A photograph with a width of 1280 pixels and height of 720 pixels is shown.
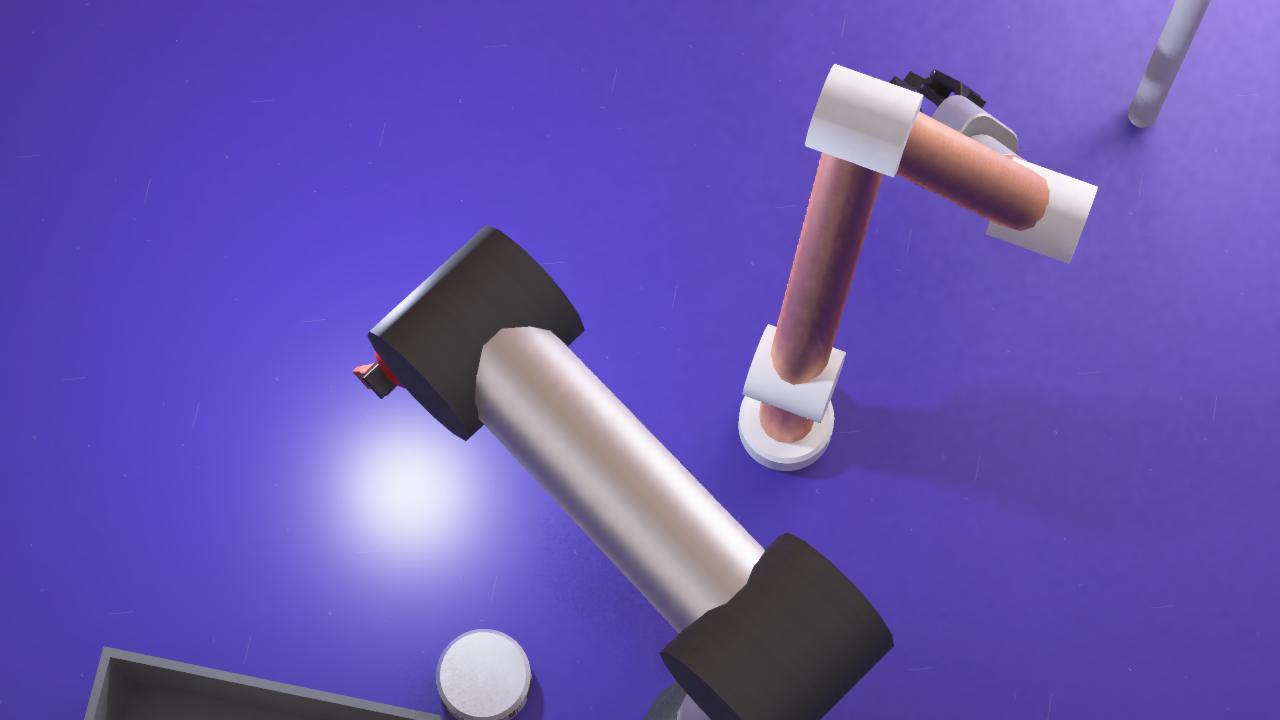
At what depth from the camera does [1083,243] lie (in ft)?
8.718

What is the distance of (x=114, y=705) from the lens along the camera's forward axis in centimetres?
247.2

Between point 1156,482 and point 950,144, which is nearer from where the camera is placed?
point 950,144

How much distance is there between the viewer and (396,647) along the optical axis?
2.543 meters

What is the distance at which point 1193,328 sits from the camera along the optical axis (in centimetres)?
263.2

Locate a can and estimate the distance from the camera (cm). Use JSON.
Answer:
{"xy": [483, 676], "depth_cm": 249.9}

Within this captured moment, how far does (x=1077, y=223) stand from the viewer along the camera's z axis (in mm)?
2244

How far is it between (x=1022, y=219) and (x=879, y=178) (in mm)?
137

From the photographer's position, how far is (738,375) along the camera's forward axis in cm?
261.9

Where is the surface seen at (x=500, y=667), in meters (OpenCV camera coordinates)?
(-0.125, 0.276, 2.502)

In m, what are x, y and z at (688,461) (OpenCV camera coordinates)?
(0.045, 0.094, 2.594)

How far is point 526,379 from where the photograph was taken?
2004 millimetres

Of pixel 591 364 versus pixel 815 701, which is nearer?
pixel 815 701

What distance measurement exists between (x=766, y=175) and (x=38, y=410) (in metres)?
0.723

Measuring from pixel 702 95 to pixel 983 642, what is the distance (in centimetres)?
59.4

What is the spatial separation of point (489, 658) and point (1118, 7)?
0.889 meters

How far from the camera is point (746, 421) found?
2.569 meters

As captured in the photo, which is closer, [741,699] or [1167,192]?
[741,699]
